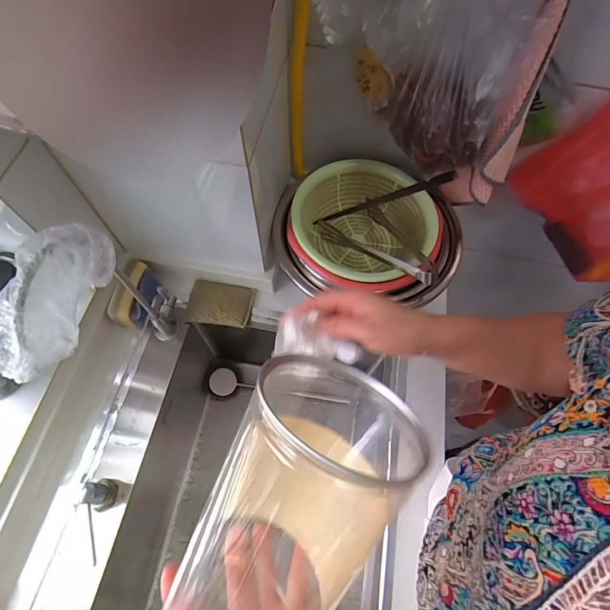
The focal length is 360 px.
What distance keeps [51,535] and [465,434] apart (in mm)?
1337

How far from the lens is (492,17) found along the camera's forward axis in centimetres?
38.8

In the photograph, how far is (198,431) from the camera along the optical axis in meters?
0.78

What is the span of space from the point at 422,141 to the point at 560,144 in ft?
0.81

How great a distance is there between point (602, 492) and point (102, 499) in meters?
0.57

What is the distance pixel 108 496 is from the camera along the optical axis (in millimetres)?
530

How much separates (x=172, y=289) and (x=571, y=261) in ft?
2.53

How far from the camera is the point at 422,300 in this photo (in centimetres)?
58.0

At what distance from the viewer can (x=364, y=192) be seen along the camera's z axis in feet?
2.25

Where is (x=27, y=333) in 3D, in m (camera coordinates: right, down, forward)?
(-0.246, 0.026, 0.327)

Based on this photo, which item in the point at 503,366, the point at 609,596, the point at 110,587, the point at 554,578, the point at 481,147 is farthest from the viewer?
the point at 110,587

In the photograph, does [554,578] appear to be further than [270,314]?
No

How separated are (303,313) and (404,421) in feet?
0.58

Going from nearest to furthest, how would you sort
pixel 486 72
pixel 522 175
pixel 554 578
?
1. pixel 554 578
2. pixel 486 72
3. pixel 522 175

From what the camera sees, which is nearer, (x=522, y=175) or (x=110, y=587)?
(x=522, y=175)

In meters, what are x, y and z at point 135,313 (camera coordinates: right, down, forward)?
(-0.281, 0.014, 0.608)

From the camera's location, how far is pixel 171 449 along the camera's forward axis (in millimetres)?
764

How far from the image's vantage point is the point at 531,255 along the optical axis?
34.60 inches

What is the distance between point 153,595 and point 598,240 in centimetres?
101.5

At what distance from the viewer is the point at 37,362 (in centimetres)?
32.8

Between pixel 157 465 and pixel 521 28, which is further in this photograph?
pixel 157 465

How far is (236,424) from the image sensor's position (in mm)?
794

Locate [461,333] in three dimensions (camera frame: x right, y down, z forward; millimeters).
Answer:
(151, 27, 349)
